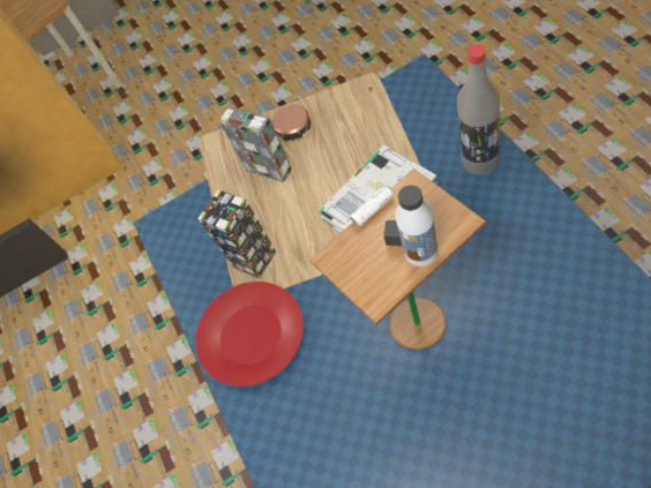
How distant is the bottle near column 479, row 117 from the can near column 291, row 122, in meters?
0.45 m

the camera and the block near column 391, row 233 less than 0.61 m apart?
no

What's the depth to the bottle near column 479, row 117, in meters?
1.19 m

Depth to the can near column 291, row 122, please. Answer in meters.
1.48 m

